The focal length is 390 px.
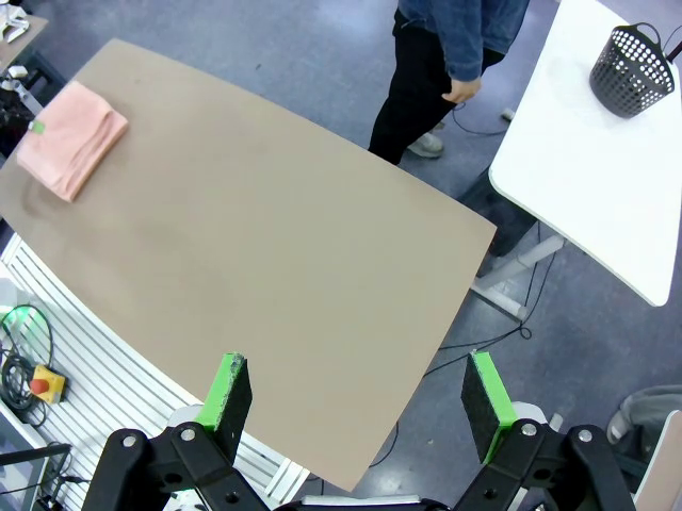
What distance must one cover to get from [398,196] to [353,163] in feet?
0.384

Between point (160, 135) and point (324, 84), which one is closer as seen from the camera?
point (160, 135)

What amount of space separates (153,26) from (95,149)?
6.483 ft

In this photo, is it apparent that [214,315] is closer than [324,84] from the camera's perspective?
Yes

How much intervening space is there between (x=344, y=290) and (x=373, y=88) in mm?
1541

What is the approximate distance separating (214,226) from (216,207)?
0.136 feet

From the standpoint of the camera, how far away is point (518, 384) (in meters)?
1.563

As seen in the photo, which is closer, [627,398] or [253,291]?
[253,291]

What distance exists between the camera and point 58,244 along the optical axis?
708 mm

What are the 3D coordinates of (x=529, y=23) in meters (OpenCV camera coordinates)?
(1.352, -1.730, 2.179)

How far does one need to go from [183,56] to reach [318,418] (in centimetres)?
218.2

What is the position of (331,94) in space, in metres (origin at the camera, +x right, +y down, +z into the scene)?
(-0.054, -0.877, 1.876)

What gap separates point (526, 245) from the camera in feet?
5.687

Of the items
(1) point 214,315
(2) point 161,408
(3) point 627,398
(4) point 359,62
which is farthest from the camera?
(4) point 359,62

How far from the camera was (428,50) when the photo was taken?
84.3 cm

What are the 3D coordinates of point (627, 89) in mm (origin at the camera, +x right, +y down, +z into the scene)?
(779, -473, 770)

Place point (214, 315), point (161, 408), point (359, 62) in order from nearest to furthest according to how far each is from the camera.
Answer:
point (214, 315)
point (161, 408)
point (359, 62)

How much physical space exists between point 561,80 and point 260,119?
856mm

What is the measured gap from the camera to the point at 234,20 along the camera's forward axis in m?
2.029

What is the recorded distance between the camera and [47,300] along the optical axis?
31.95 inches

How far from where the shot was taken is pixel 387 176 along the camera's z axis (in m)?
0.784

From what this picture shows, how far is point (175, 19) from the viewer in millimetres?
2039

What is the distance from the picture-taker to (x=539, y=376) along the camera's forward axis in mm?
1573
